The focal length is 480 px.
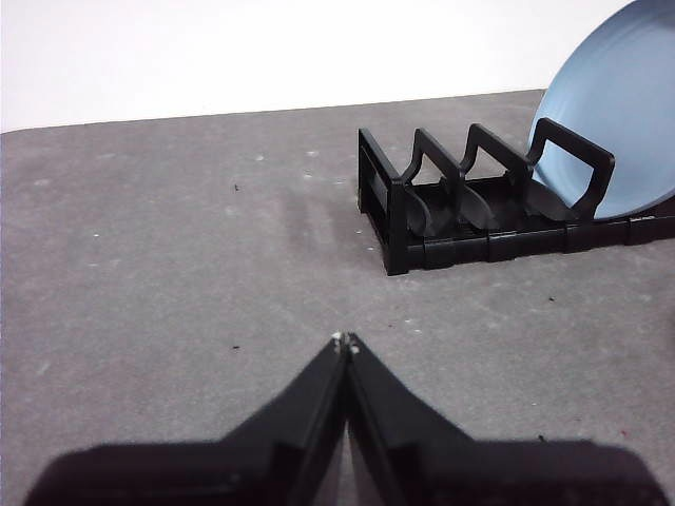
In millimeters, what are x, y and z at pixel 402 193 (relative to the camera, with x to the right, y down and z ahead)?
(40, -42, 336)

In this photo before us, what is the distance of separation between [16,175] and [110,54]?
0.234 m

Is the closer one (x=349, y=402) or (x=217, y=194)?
(x=349, y=402)

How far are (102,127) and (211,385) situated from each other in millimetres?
560

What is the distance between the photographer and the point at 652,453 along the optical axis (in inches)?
9.25

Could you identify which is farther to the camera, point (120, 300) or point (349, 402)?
point (120, 300)

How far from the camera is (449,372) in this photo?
0.284 metres

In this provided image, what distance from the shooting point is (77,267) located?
0.384 m

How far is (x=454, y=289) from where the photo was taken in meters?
0.352

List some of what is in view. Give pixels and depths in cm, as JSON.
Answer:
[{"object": "rack", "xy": [422, 210], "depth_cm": 40.1}]

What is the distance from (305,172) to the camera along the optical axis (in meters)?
0.544

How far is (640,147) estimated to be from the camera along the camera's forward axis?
1.305 ft

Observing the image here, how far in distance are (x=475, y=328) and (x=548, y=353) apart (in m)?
0.046

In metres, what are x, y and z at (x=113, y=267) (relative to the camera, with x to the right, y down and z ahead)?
(-0.185, 0.011, 0.383)

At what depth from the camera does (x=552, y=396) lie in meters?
0.266

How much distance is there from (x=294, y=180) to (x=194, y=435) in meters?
0.326

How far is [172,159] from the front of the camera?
0.581 m

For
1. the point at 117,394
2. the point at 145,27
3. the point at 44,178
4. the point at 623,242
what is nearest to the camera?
the point at 117,394
